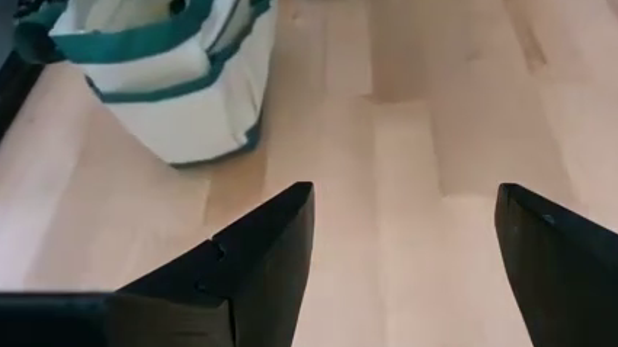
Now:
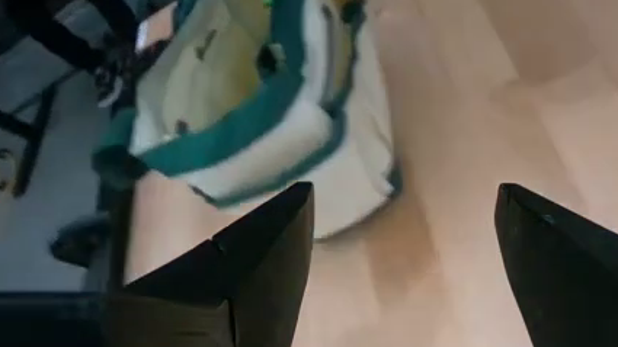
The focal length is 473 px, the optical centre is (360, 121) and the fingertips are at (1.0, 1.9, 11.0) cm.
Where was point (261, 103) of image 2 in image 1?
[160, 30]
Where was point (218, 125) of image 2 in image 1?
[122, 34]
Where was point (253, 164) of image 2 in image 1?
[138, 74]
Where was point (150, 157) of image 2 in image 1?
[62, 41]
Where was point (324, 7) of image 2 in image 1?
out of view
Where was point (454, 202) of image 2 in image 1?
[289, 168]
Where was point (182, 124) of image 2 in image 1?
[97, 31]
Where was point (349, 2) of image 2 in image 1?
out of view
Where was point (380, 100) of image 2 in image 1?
[261, 75]
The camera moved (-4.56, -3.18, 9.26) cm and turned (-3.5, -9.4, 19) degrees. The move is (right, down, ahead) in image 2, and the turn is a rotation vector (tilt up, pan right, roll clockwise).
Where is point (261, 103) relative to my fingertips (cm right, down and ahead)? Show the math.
Match in image 1: (160, 30)
Lens distortion: small
Without the rotation = (160, 30) rotated by (3.5, 9.4, -19) degrees = (222, 61)
Shift in y = 61 - 103 = -42 px
Pixels from centre = 61 - 121 = -60 px
Depth = (focal length * move down - pixels from centre * move ahead) / shift = (473 * (-3.18) - (-60) * 9.26) / (-42) = (-1504.14 - (-555.6)) / (-42) = -948.54 / (-42) = 22.6 cm
Right of the camera = (x - centre x) * depth / focal length = (261 - 360) * 22.6 / 473 = -4.7 cm
Down from the camera = (y - centre y) * depth / focal length = (103 - 121) * 22.6 / 473 = -0.9 cm
From the fingertips = (right, down, depth) - fingertips = (-4.7, -0.9, 22.6) - (1.0, 1.9, 11.0) = (-5.7, -2.8, 11.6) cm
Between the fingers? no
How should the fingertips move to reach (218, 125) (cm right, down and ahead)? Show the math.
Match in image 1: (122, 34)
Lens distortion: small
Without the rotation = (122, 34) rotated by (3.5, 9.4, -19) degrees = (191, 77)
Shift in y = 77 - 125 = -48 px
Pixels from centre = 77 - 121 = -44 px
Depth = (focal length * move down - pixels from centre * move ahead) / shift = (473 * (-3.18) - (-44) * 9.26) / (-48) = (-1504.14 - (-407.44)) / (-48) = -1096.7 / (-48) = 22.8 cm
Right of the camera = (x - centre x) * depth / focal length = (218 - 360) * 22.8 / 473 = -6.8 cm
Down from the camera = (y - centre y) * depth / focal length = (125 - 121) * 22.8 / 473 = 0.2 cm
From the fingertips = (right, down, depth) - fingertips = (-6.8, 0.2, 22.8) - (1.0, 1.9, 11.0) = (-7.8, -1.7, 11.8) cm
Between the fingers? no
